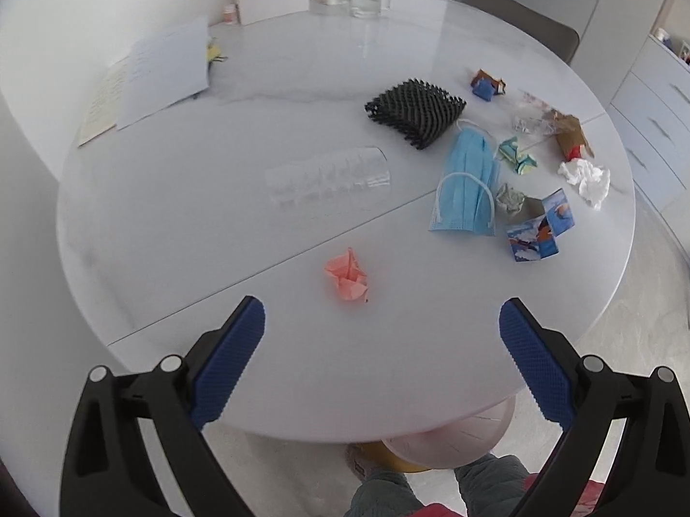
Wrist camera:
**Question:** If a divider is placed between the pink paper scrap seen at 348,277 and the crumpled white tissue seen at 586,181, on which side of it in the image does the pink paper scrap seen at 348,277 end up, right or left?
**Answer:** left

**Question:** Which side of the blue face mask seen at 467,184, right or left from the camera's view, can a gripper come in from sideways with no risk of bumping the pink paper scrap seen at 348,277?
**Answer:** right

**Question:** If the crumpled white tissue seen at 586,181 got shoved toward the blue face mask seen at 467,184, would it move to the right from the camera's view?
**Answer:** no

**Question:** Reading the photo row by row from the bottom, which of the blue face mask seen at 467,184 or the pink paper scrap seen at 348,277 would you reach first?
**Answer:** the pink paper scrap

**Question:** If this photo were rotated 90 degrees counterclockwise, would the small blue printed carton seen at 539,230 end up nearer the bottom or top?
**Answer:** top

